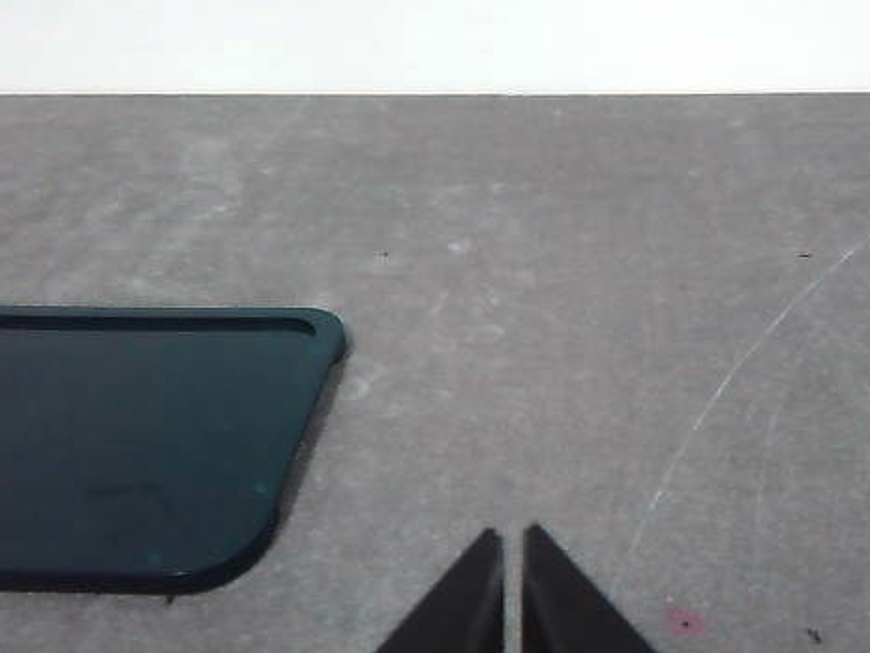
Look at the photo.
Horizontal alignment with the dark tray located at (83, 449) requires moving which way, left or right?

left

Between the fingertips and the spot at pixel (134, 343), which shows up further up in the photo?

the spot at pixel (134, 343)

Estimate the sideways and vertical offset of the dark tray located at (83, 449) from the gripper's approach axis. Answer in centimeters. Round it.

16 to the left, 8 down

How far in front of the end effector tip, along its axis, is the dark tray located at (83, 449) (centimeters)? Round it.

18

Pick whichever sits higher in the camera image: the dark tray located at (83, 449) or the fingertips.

the dark tray located at (83, 449)

